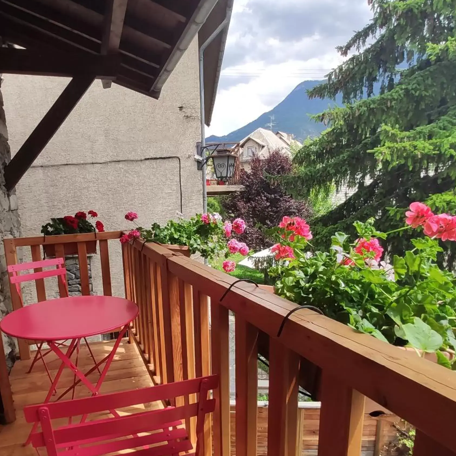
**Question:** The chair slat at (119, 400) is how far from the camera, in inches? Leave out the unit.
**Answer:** 35.3

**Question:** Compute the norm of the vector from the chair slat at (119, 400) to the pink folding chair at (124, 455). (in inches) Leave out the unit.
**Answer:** 7.3

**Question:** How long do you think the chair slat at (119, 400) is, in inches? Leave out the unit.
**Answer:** 15.2

